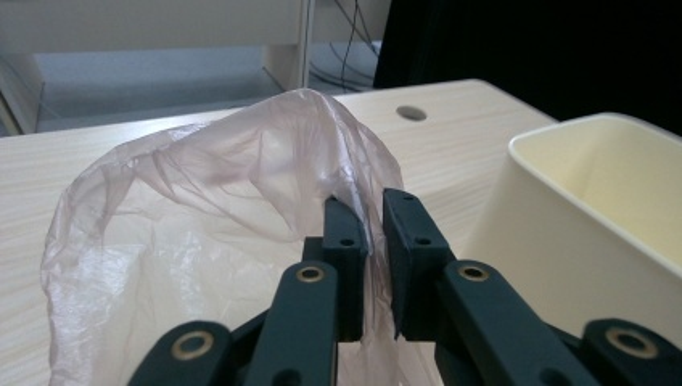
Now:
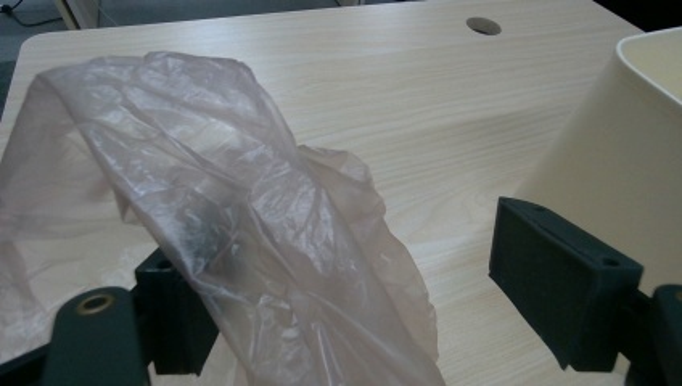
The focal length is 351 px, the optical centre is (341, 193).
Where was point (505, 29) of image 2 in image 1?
[430, 115]
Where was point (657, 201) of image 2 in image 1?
[564, 271]
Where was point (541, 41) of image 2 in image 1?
[461, 124]
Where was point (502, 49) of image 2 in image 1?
[429, 132]
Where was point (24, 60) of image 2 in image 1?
out of view
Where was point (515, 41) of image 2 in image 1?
[439, 125]
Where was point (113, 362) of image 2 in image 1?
on the gripper
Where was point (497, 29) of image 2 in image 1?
[424, 115]
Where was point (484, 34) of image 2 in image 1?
[413, 120]
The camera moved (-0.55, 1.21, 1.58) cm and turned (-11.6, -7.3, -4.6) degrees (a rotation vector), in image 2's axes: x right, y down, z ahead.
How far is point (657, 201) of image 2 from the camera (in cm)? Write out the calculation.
In image 1: (564, 271)
Lens distortion: small
Corrected for the turn = (564, 271) rotated by (11.6, 7.3, 4.6) degrees = (619, 223)
Disparity in x = 619 - 657 = -38 px
Pixels from centre = 619 - 341 = 278 px
Depth = (focal length · move right - pixels from centre · move ahead) / disparity = (351 · (-0.55) - 278 · 1.58) / (-38) = (-193.05 - 439.24) / (-38) = -632.29 / (-38) = 16.6 cm
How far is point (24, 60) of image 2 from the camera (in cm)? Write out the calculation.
In image 1: out of view, so can't triangulate
Depth ≈ 34.1 cm
